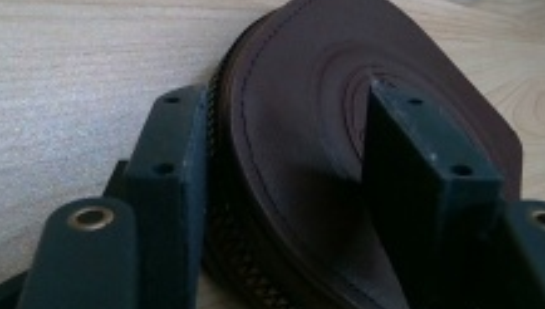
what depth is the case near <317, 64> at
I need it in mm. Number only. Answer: 121
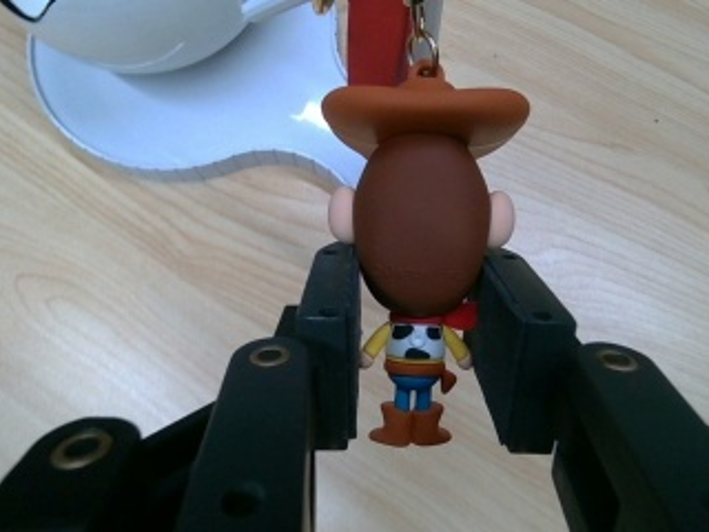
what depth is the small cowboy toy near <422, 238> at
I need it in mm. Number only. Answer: 91
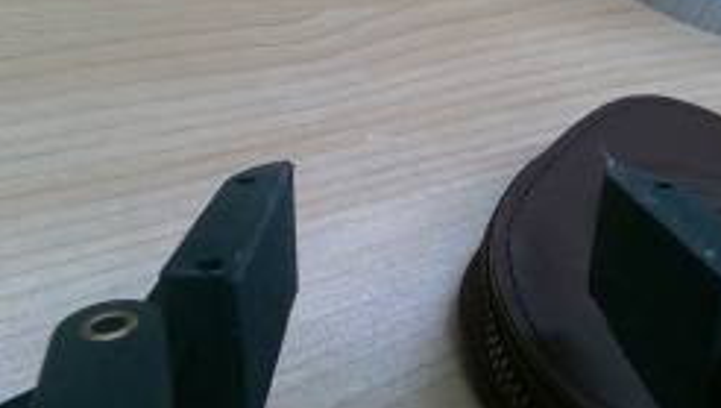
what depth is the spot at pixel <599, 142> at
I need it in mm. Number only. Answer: 150
